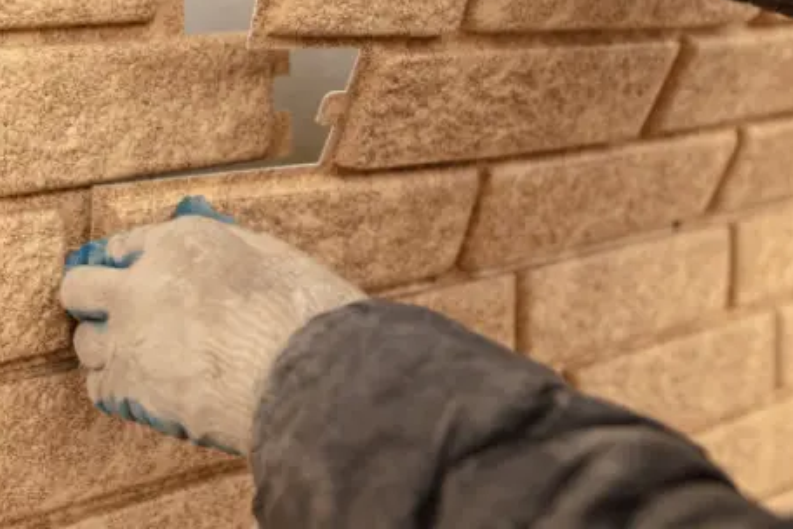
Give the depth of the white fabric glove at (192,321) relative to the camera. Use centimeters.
Approximately 67.5 centimeters.

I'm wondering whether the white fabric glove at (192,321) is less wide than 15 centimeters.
Yes.

